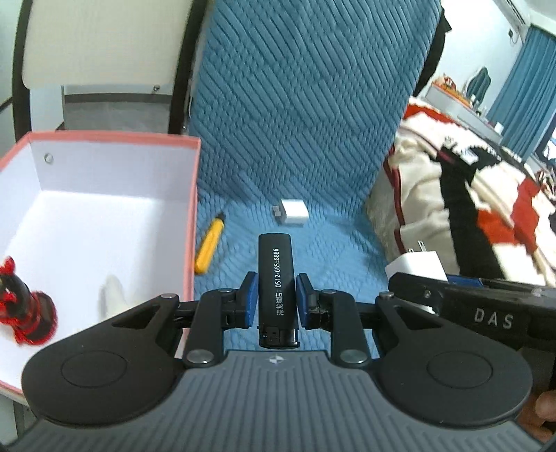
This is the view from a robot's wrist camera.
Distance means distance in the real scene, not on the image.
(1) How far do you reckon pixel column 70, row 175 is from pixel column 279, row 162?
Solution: Roughly 36.9 centimeters.
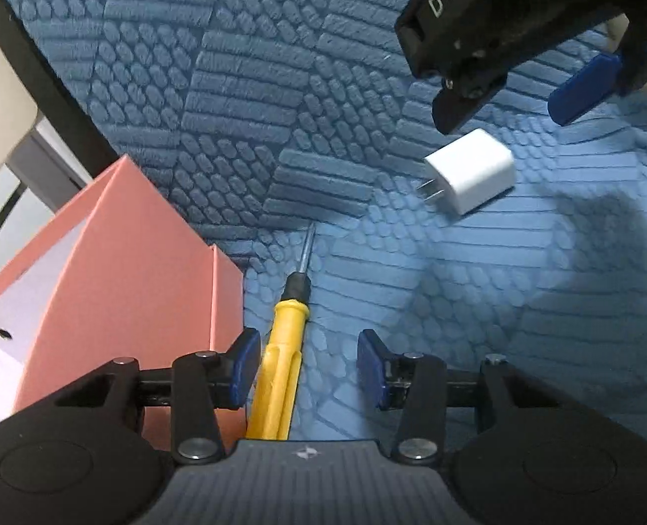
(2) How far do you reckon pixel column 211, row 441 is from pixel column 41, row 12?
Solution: Roughly 26.1 centimeters.
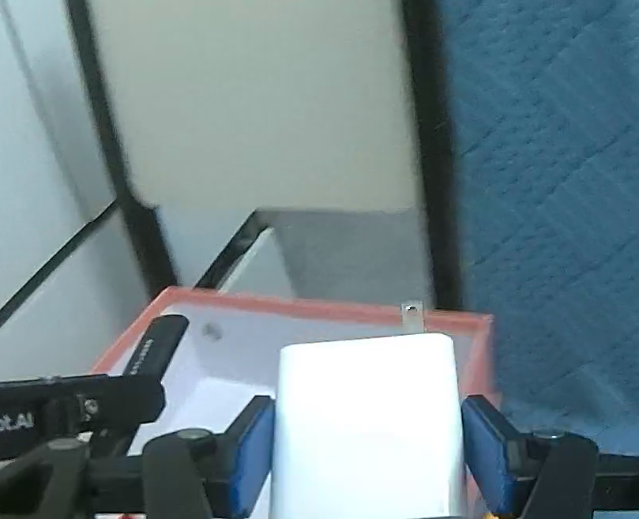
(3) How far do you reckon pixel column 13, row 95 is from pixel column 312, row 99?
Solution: Roughly 42.1 centimeters.
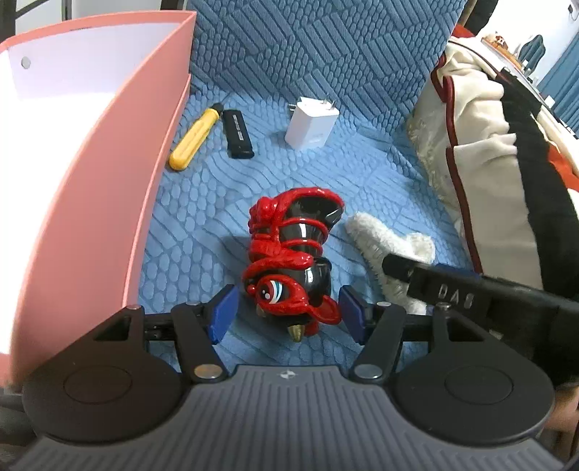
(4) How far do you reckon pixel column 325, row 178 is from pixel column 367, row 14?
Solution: Roughly 23.8 centimeters.
